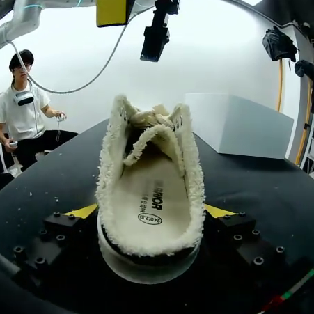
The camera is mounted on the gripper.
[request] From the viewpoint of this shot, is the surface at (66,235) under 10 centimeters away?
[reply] yes
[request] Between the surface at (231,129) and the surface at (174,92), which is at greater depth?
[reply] the surface at (174,92)
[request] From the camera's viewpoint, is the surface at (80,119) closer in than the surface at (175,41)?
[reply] no
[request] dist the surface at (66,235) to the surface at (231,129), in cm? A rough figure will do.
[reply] roughly 35 centimeters
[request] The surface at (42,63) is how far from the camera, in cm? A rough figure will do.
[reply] roughly 101 centimeters
